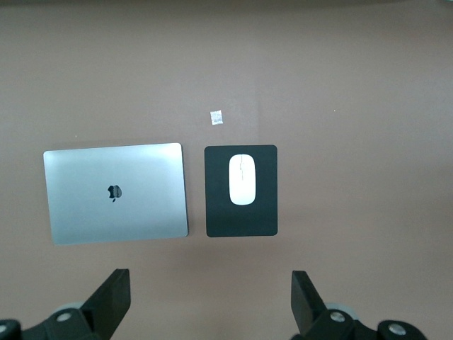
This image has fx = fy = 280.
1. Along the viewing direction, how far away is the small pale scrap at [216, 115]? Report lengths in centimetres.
60.9 centimetres
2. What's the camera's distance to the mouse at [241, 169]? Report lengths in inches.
24.3 inches
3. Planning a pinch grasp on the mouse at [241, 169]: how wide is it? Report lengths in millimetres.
59 millimetres
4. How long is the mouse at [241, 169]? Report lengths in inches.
4.5 inches
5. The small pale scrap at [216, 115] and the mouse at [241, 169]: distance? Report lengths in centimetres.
13.4 centimetres
